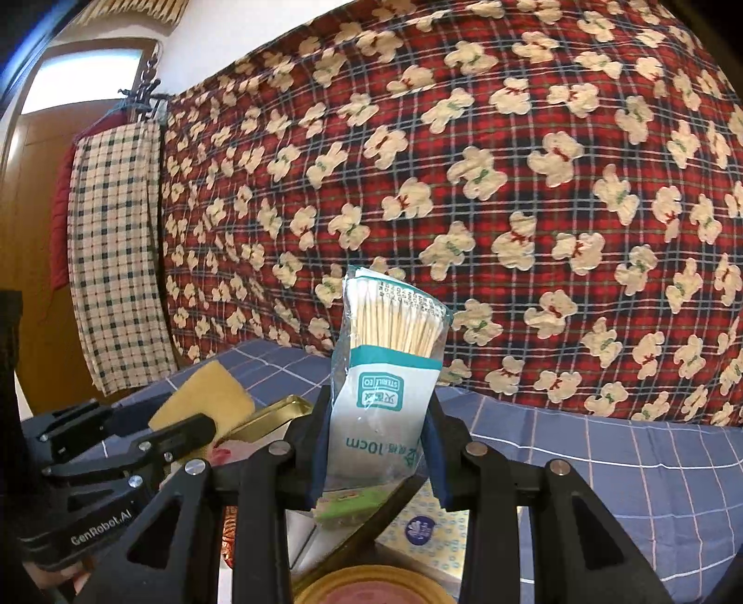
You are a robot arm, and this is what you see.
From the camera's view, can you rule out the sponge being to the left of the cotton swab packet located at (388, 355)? no
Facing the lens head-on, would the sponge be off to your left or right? right
